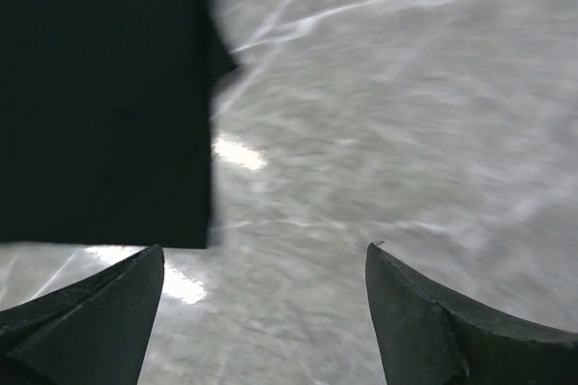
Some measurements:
Prompt: How far is the black cloth seen at column 89, row 76 laterally from where the fingertips are?
(1) 15.1 centimetres left
(2) 15.1 centimetres right
Response: (1) 15.1 centimetres left

Prompt: How far is the black cloth seen at column 89, row 76 in front of your fingers, counting only the gripper's forward direction?
(1) 20.1 centimetres
(2) 89.2 centimetres
(3) 42.4 centimetres
(4) 188.0 centimetres
Response: (1) 20.1 centimetres

